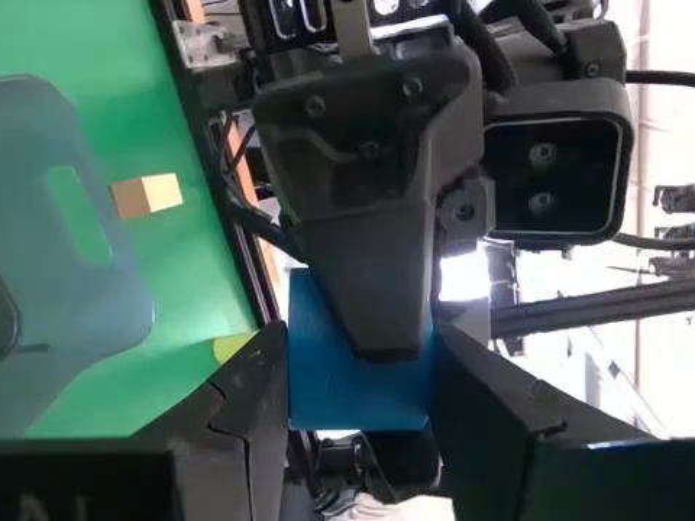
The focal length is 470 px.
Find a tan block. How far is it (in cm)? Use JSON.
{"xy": [146, 194], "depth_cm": 37.6}
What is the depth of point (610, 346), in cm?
358.3
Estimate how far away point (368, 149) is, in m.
0.123
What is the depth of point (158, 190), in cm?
39.3
